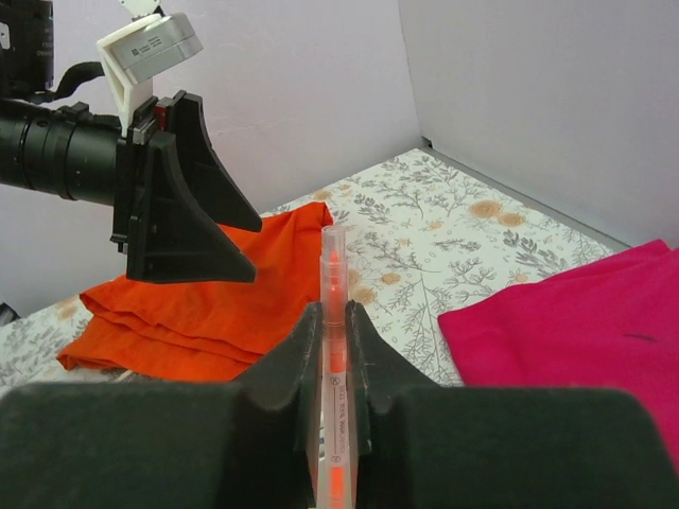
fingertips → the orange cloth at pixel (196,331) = 301 millimetres
